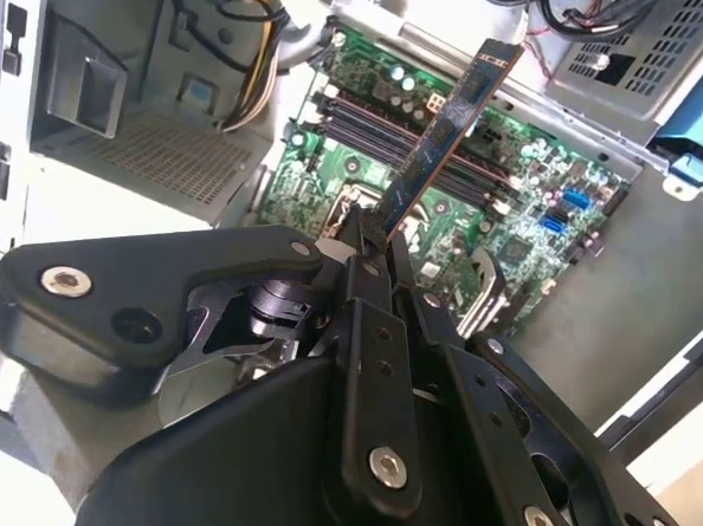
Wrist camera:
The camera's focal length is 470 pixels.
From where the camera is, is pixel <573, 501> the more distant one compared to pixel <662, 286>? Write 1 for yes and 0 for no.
0
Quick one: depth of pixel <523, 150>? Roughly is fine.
33 cm.
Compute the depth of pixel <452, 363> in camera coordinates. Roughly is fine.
9 cm.
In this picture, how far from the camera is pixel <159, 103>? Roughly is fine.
32 cm.
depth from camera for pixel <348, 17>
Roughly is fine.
30 cm.
